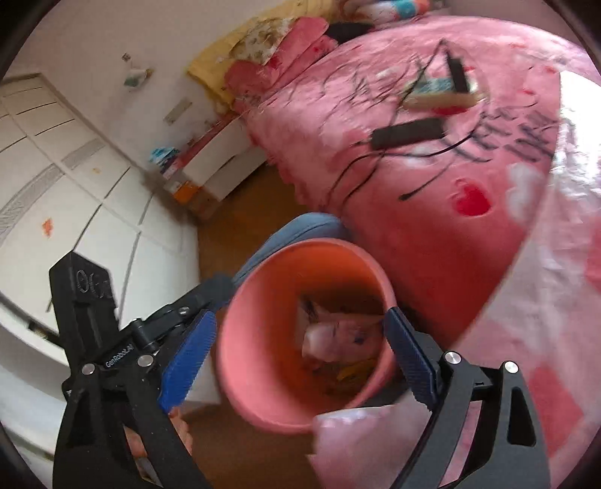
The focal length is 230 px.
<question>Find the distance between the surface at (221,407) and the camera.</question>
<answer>~80.9 centimeters</answer>
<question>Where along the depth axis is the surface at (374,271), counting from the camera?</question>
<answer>~21.2 centimeters</answer>
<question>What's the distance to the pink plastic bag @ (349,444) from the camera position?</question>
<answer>~9.8 centimeters</answer>
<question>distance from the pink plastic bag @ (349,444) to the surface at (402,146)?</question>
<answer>~37.6 centimeters</answer>
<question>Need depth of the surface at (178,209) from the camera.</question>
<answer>~167.9 centimeters</answer>
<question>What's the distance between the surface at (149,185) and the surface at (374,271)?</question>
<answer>~191.1 centimeters</answer>
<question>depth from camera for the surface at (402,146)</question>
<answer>~31.7 centimeters</answer>
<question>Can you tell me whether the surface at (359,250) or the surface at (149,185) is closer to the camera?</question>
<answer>the surface at (359,250)</answer>
